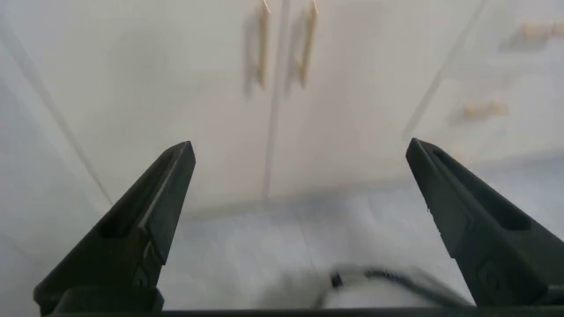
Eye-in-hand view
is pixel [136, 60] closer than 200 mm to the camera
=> no
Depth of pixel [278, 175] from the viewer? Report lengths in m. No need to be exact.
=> 0.82 m
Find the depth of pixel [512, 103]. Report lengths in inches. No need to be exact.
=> 36 in
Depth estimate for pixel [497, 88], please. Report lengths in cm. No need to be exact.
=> 82 cm
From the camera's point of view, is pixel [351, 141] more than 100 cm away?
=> no
